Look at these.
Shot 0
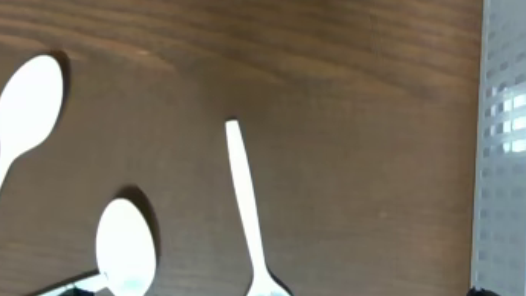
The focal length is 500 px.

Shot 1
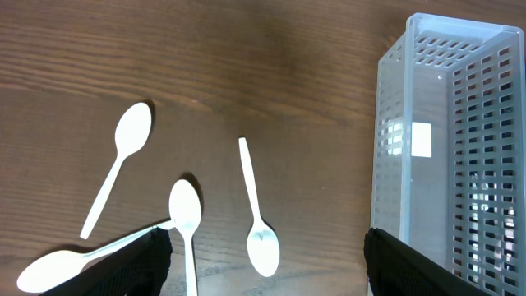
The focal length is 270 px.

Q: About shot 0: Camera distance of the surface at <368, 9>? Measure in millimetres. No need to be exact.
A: 349 mm
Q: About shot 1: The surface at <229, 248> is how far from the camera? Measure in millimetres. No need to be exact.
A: 317 mm
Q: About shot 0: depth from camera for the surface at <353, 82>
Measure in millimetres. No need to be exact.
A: 343 mm
